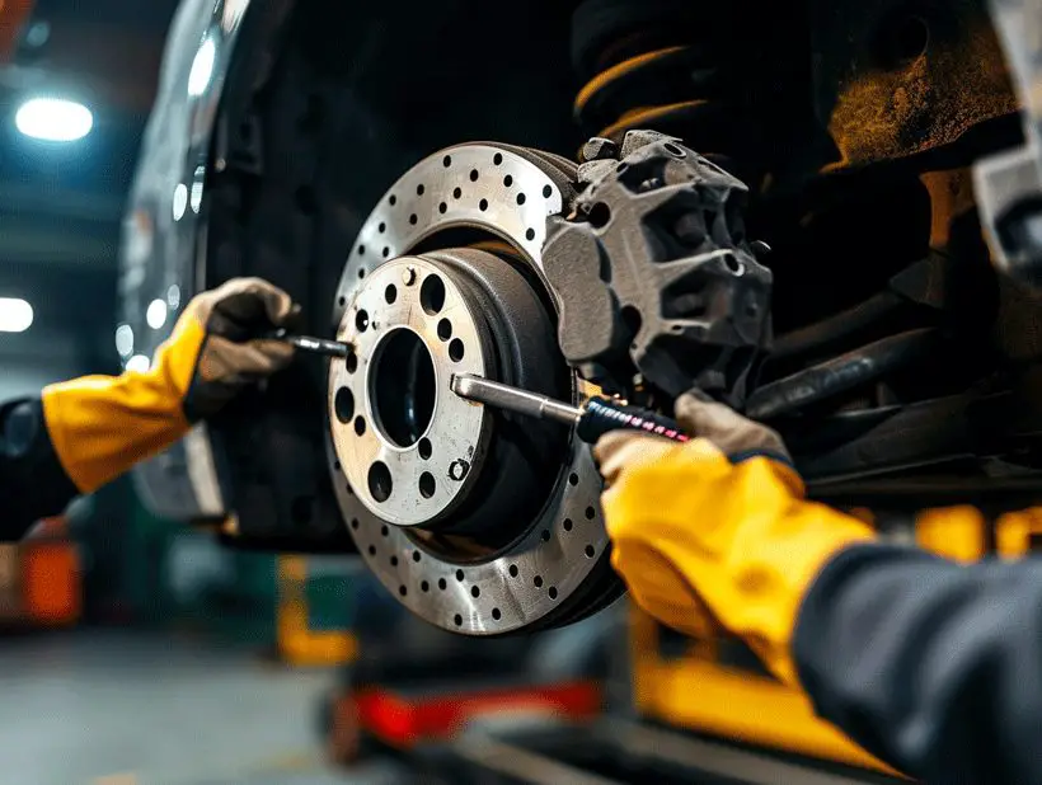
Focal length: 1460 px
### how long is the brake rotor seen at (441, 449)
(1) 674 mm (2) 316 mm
(2)

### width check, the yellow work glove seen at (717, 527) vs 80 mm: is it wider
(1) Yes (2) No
(1)

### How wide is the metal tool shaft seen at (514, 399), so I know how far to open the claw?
14 mm

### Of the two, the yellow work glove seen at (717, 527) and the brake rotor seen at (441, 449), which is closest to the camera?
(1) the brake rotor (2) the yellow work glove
(2)

